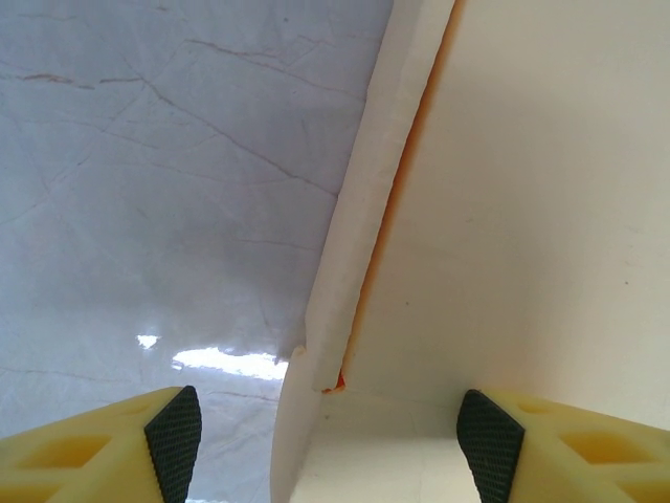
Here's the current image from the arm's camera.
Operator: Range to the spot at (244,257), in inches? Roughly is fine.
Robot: 5 inches
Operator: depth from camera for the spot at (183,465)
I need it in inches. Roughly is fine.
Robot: 3 inches
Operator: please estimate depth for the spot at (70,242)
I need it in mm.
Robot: 111 millimeters
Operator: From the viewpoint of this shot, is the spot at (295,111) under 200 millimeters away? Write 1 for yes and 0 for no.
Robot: 1
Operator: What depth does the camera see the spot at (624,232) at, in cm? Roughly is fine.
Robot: 9 centimeters
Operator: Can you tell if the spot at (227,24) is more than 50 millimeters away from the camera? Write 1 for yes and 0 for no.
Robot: 1
